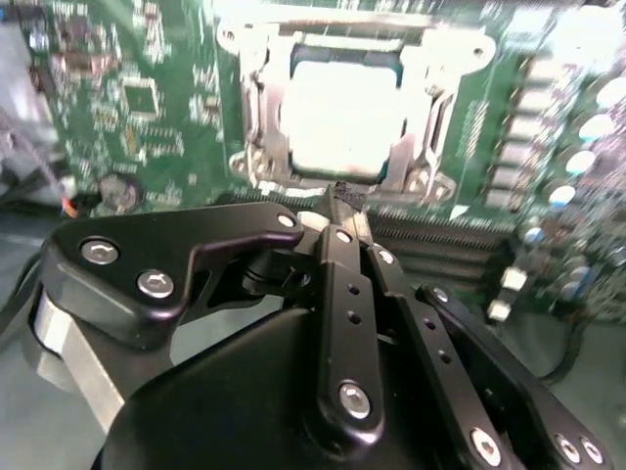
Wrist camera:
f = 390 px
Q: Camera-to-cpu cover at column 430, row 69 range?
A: It's 139 mm away.
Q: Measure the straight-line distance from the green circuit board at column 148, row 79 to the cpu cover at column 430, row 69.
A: Somewhere around 118 mm.
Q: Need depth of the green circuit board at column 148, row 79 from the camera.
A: Maybe 168 mm.
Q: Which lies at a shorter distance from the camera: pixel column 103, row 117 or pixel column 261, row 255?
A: Pixel column 261, row 255, by the look of it.
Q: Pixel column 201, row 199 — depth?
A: Approximately 200 mm.
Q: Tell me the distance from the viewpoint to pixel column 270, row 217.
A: The depth is 111 mm.
